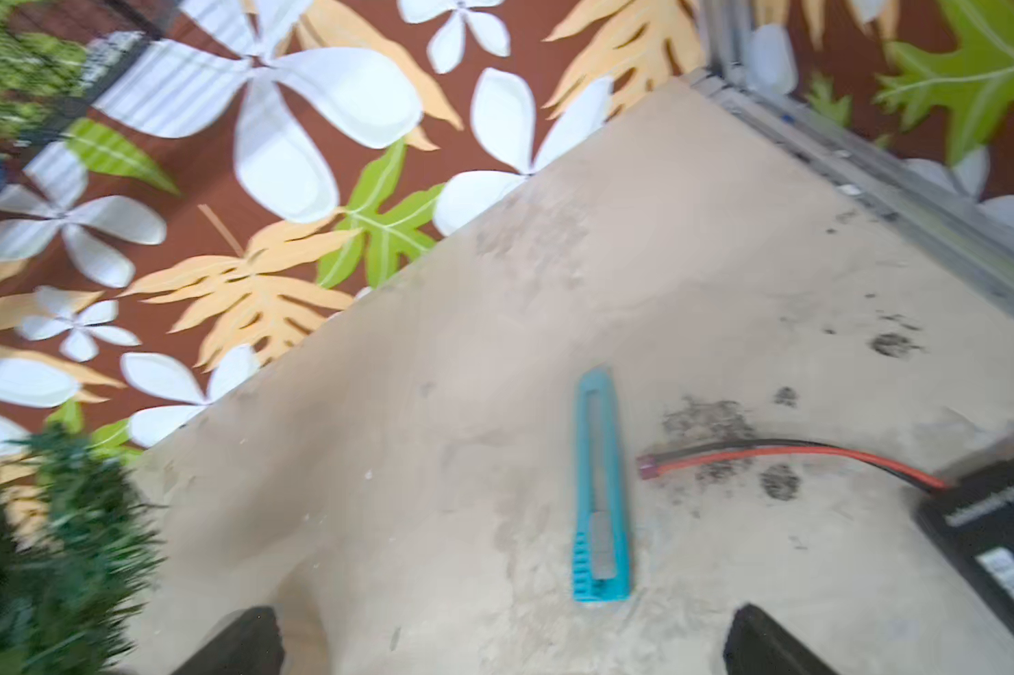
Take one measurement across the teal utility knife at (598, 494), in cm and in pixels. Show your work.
Actual size ≈ 14.1 cm
Edges: (595, 368), (602, 601)
Size in pixels = √((602 − 595)² + (601 − 368)²) = 233 px
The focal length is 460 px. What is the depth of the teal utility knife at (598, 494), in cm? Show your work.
Depth = focal length × actual size ÷ size in pixels = 460 × 14.1 ÷ 233 = 27.8 cm
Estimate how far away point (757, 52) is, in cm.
45.3
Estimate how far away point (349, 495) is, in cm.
40.2
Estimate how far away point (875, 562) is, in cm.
21.8
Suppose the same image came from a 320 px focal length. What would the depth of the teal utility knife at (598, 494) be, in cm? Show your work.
Depth = focal length × actual size ÷ size in pixels = 320 × 14.1 ÷ 233 = 19.4 cm
